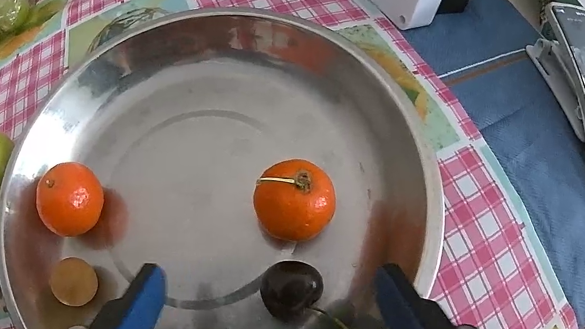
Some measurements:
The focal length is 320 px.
Give me the depth of the smaller orange at (x=69, y=192). [centimeters] No need to be exact. Format: JSON
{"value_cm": 14}
how wide would u say the dark cherry at (x=291, y=285) is
[centimeters] No need to be exact. Format: JSON
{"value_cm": 3}
